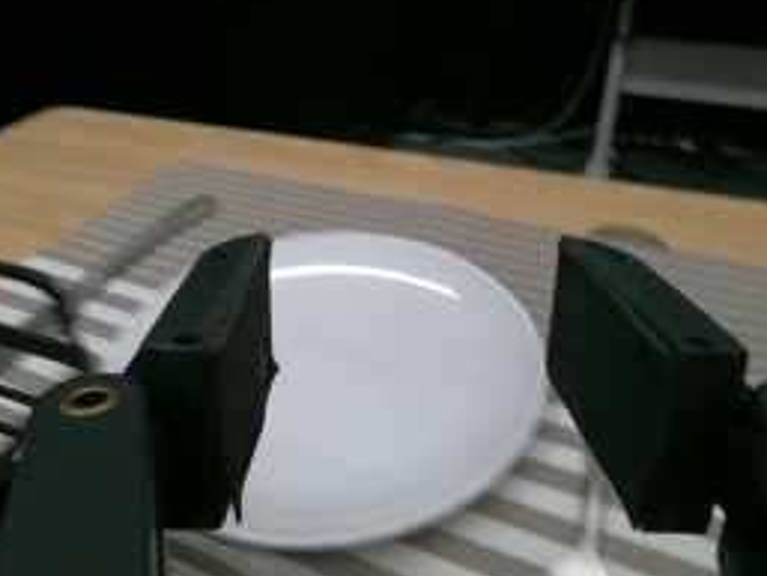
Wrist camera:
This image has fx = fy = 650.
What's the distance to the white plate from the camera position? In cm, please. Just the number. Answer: 30.3
